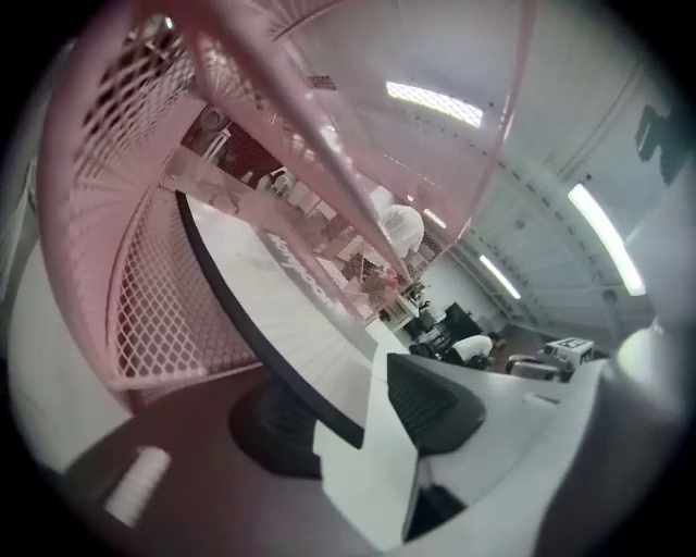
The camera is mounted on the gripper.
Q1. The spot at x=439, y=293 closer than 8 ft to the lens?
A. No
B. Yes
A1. A

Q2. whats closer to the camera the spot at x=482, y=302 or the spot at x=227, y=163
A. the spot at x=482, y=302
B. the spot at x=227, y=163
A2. B

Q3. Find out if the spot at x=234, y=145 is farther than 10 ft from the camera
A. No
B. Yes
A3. A

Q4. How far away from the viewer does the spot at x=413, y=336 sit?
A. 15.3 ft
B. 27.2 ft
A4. A

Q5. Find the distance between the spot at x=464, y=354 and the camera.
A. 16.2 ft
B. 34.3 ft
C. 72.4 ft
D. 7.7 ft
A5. D

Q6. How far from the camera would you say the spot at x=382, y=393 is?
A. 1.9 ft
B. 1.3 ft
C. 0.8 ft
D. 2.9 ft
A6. C

